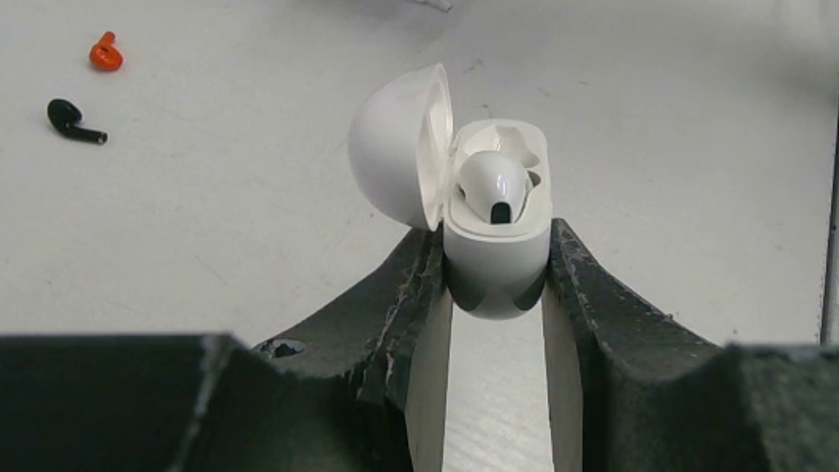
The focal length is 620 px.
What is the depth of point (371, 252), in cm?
30.1
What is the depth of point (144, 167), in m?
0.31
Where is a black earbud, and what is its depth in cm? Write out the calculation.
Position in the image: (65, 116)
Endpoints: (49, 104), (93, 142)
Apparent span = sqrt((93 - 49)^2 + (142 - 104)^2) = 58 px
True span ≈ 2.9 cm
Distance = focal length * true span / apparent span = 620 * 2.9 / 58 = 31.0 cm
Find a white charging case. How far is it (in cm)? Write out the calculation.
Position in the image: (407, 152)
Endpoints: (386, 85), (544, 269)
Apparent span = sqrt((544 - 386)^2 + (269 - 85)^2) = 243 px
True span ≈ 4.7 cm
Distance = focal length * true span / apparent span = 620 * 4.7 / 243 = 12.0 cm
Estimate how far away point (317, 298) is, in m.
0.28
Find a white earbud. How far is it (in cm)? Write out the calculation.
Position in the image: (494, 182)
Endpoints: (459, 174), (524, 200)
Apparent span = sqrt((524 - 459)^2 + (200 - 174)^2) = 70 px
True span ≈ 1.4 cm
Distance = focal length * true span / apparent span = 620 * 1.4 / 70 = 12.4 cm
